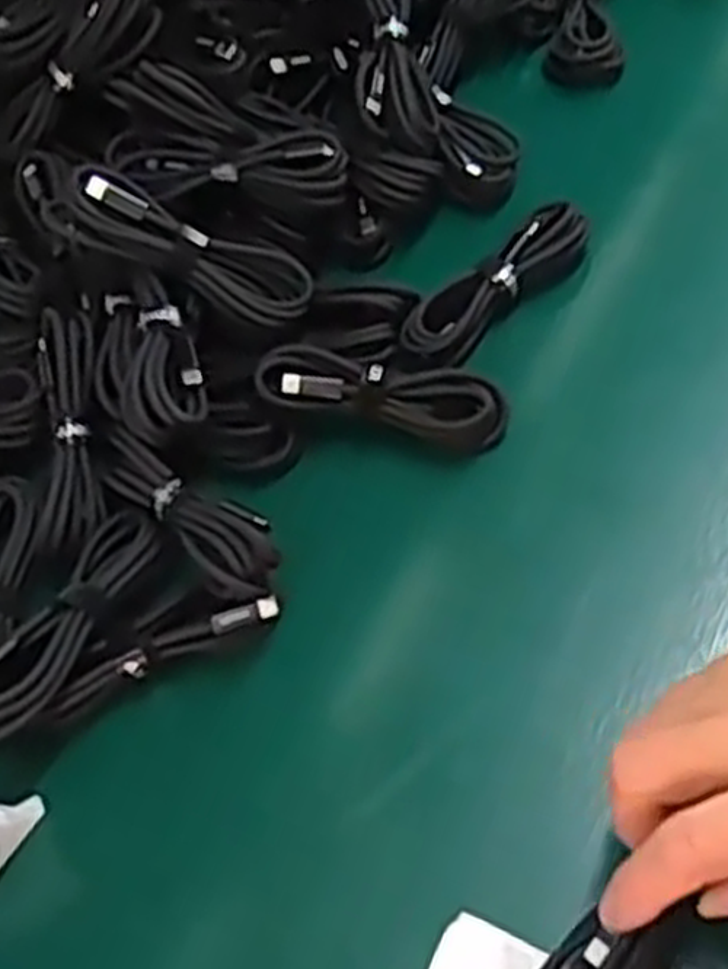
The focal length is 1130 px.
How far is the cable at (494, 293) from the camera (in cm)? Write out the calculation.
Opposite edges: (409, 358), (586, 218)
True size ≈ 10.6 cm
Size in the image = √((586 - 409)² + (358 - 218)²) = 226 px
Distance from the camera = focal length × true size / size in the image = 1130 × 10.6 / 226 = 53.0 cm
